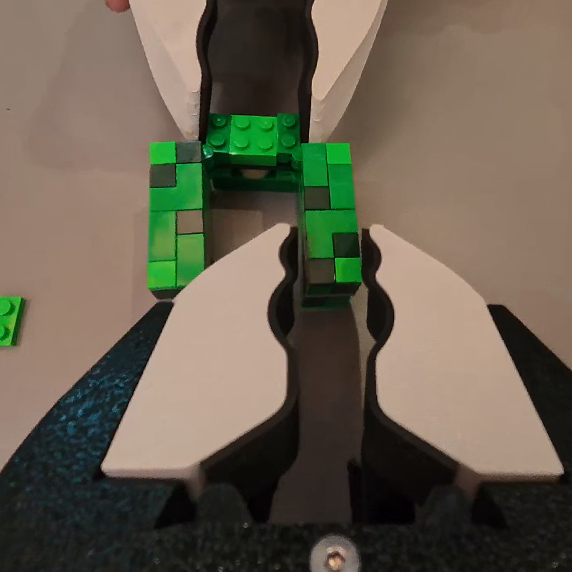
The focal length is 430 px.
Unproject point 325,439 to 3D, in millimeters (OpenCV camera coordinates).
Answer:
(15, 51, 148)

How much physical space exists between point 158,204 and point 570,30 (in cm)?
22.9

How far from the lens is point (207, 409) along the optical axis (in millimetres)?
75

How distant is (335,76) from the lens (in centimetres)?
13.4

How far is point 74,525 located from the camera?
0.202 feet

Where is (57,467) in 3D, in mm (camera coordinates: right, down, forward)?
(-32, 26, 69)

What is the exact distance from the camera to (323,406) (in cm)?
15.1

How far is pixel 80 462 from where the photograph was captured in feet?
0.23

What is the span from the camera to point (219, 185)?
6.60 inches

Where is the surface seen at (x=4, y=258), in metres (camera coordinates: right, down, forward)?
(-0.096, -0.010, 0.161)

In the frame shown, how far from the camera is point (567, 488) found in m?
0.06

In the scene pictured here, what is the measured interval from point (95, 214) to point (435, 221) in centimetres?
13.1

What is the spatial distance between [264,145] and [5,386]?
11.3 centimetres

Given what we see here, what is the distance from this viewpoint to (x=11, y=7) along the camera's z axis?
192mm

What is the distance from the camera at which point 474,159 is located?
18.1 cm

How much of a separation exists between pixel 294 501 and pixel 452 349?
0.09 m
